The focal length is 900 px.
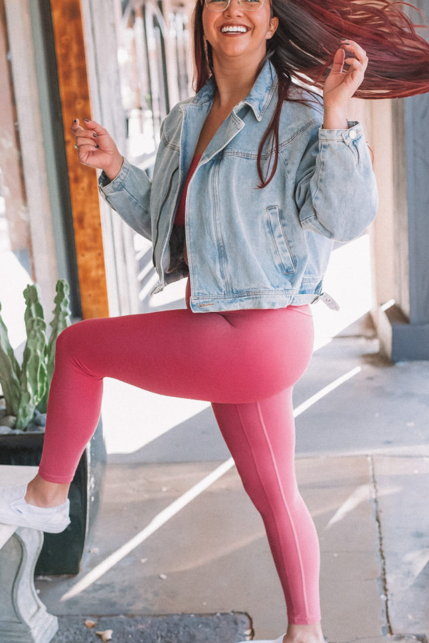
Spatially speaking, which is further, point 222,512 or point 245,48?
point 222,512

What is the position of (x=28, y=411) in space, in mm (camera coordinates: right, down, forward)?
(-638, 309, 3087)

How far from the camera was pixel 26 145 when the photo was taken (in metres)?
4.91

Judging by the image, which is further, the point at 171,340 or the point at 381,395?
the point at 381,395

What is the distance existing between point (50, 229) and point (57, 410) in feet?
10.4

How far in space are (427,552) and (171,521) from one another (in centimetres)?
94

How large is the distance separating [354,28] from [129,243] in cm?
417

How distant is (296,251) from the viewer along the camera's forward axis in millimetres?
1974

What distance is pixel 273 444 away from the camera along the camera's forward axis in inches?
87.8

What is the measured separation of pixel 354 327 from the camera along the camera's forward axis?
613 centimetres

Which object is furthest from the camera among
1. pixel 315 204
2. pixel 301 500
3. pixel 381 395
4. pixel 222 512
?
pixel 381 395

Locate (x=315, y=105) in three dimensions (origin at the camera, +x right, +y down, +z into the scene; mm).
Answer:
(226, -485, 2026)

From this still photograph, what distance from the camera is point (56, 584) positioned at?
117 inches

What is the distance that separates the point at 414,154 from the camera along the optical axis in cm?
499

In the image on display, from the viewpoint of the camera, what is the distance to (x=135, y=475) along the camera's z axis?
12.5ft

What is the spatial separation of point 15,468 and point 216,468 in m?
1.33

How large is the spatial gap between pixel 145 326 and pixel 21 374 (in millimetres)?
1137

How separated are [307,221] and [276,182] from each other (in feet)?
0.39

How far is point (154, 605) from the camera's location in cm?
278

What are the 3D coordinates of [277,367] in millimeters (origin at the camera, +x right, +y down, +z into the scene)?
(140, 104, 2013)

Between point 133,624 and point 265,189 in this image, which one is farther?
point 133,624

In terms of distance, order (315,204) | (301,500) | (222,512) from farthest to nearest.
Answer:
(222,512) → (301,500) → (315,204)

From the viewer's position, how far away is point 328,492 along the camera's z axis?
351 centimetres
